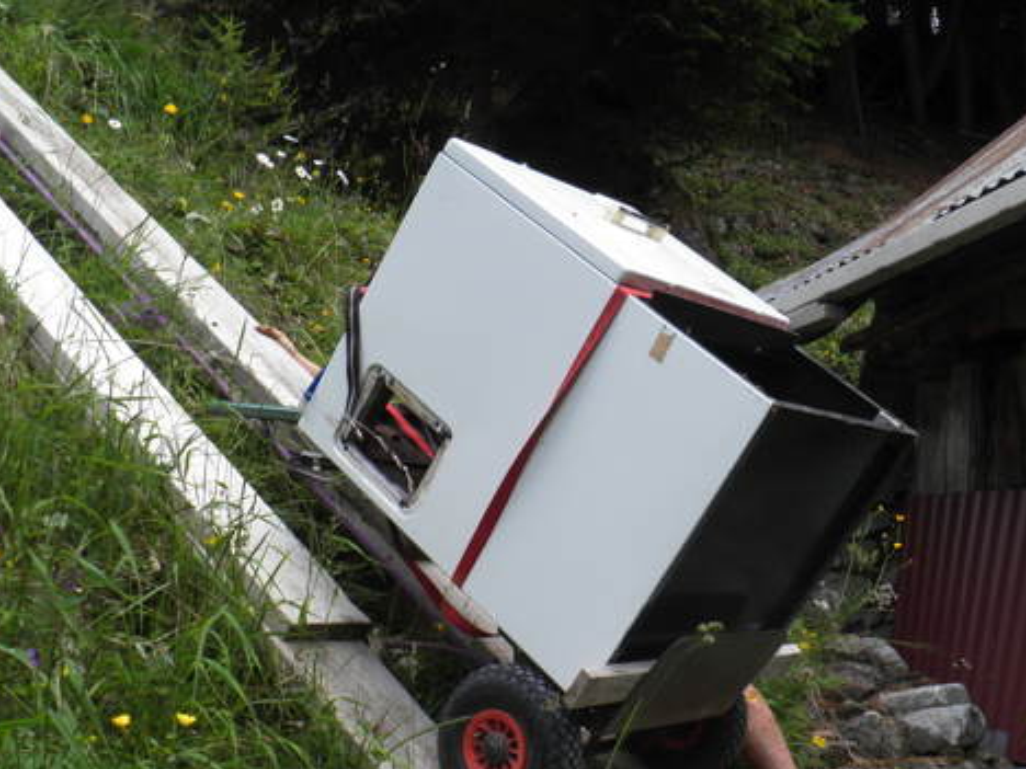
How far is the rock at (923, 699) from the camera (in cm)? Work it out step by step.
Opposite edges: (876, 706), (967, 690)
Physical size ≈ 31.5 cm
Apparent size = √((967 - 876)² + (706 - 690)²) = 92 px
Focal length ≈ 1210 px
Depth = focal length × physical size / apparent size = 1210 × 31.5 / 92 = 414.3 cm
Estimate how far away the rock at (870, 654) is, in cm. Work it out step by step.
Opposite edges: (831, 642), (909, 673)
Physical size ≈ 30.9 cm
Apparent size = √((909 - 831)² + (673 - 642)²) = 84 px
Depth = focal length × physical size / apparent size = 1210 × 30.9 / 84 = 445.1 cm
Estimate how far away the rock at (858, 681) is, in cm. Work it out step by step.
Opposite edges: (824, 679), (884, 683)
Physical size ≈ 21.4 cm
Apparent size = √((884 - 824)² + (683 - 679)²) = 60 px
Depth = focal length × physical size / apparent size = 1210 × 21.4 / 60 = 431.6 cm
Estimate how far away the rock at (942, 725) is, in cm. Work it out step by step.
Opposite edges: (902, 735), (984, 723)
Physical size ≈ 27.4 cm
Apparent size = √((984 - 902)² + (735 - 723)²) = 83 px
Depth = focal length × physical size / apparent size = 1210 × 27.4 / 83 = 399.4 cm
